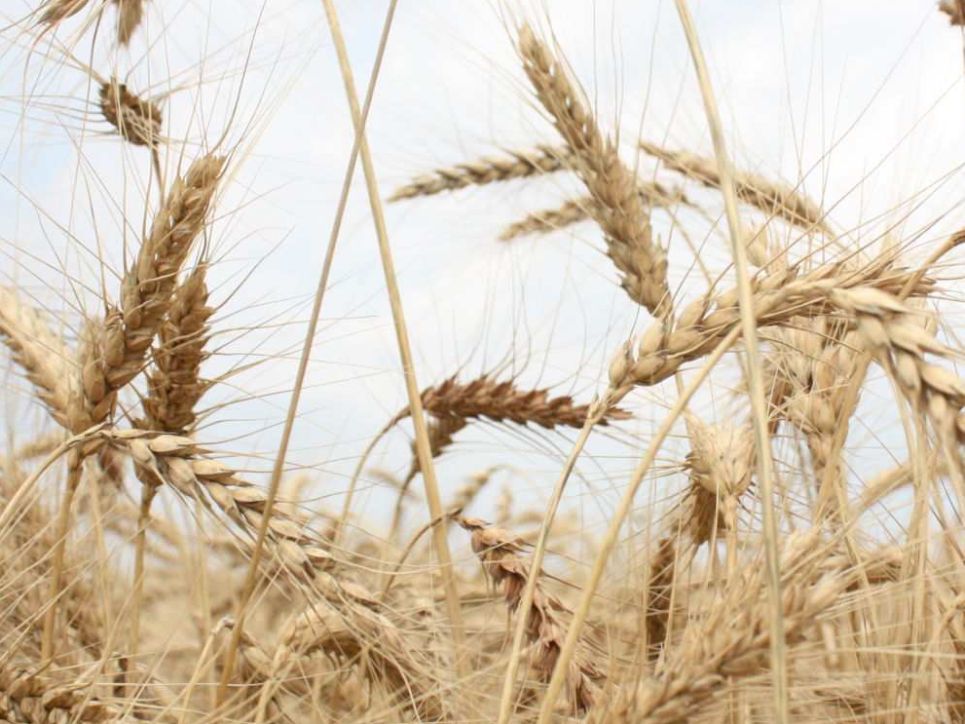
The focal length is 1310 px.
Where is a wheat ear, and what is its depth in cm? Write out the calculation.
Location: (599, 175)
Edge pixels: (524, 26), (662, 310)
Span in pixels = √((662 − 524)² + (310 − 26)²) = 316 px
True span ≈ 9.3 cm
Depth = focal length × true span ÷ span in pixels = 1310 × 9.3 ÷ 316 = 38.6 cm
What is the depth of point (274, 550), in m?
0.28
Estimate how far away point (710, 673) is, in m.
0.23
